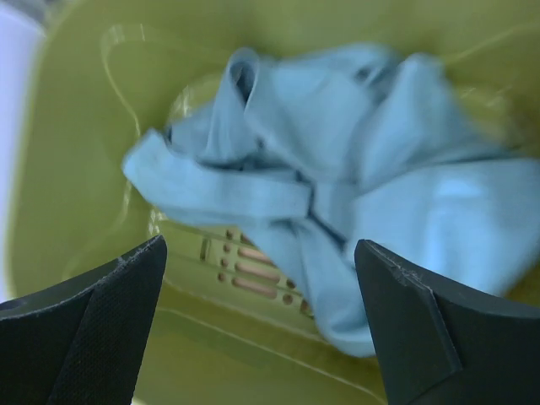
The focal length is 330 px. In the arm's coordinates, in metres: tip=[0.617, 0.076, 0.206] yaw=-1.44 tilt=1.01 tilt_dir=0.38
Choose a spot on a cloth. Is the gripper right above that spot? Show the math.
Cloth: at (319, 152)
Going straight down, the gripper lands at: (321, 239)
Gap right in the image: about 0.002 m
Gap up in the image: about 0.068 m
Image right, in the arm's axes = (cos(yaw), sin(yaw)) = (cos(-1.44), sin(-1.44)) = (0.130, -0.991)
Image up, in the arm's axes = (-sin(yaw), cos(yaw)) = (0.991, 0.130)
Move = gap right * image right + gap up * image up = 0.002 * (0.130, -0.991) + 0.068 * (0.991, 0.130) = (0.068, 0.007) m
Target = tip + move = (0.617, 0.076) + (0.068, 0.007) = (0.685, 0.083) m
Distance to move = sqrt(0.068^2 + 0.007^2) = 0.068 m
Lined up (within 0.02 m)? 0.068 >= 0.02, so no
